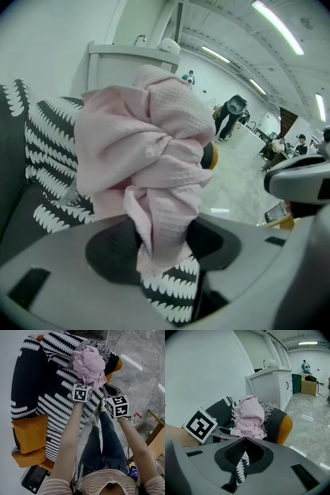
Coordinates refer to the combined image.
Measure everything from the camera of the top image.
Check whether the distance from the camera to the spot at <244, 147> is below 80cm. (yes/no) no
How far are the spot at <208, 189> and the spot at <232, 154> from each other? No need to be exact. Tell me briefly. Estimated: 145cm.
Find the depth of the spot at <238, 179>. No need to be exact. Tell me briefly. That's 120cm.
Need depth of the spot at <208, 189> from the camera. No need to be exact. Tell me briefly. Roughly 91cm.
Work out how far the spot at <224, 153> is from the camera's viewpoint. No need to be exact. Tell me briefly. Around 170cm.
Can you measure the spot at <244, 147> to the spot at <224, 153>? No need to be exact. Tell me briefly. Around 86cm, point to point.
What's the depth to the spot at <215, 184>? No need to be exact. Tell me briefly. Approximately 99cm.
